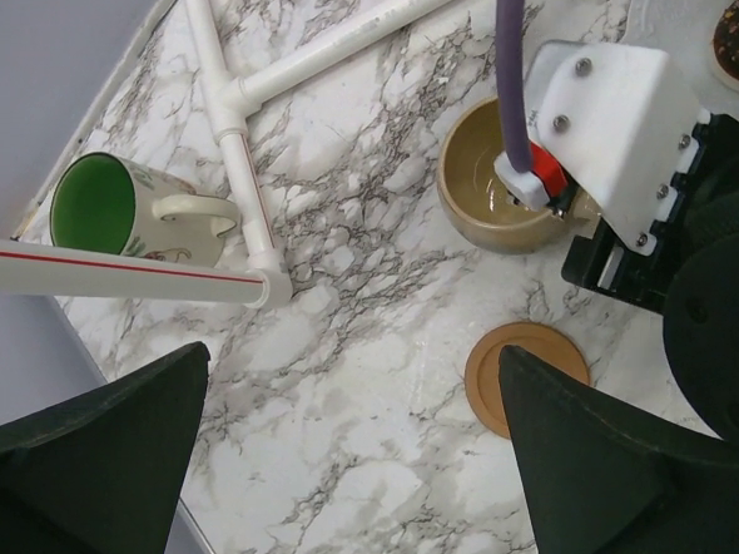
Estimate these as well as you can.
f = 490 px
A stop to keep the thin white handle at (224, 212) from being shoved away by the gripper should go on which side of the thin white handle, right or left, in the camera's view?
Answer: left
Could a small rightward step, from the camera's view, help line the gripper up with the thin white handle?
Answer: no
From the camera's view, is it false that the green-lined mug is to the left of the gripper?
Answer: no
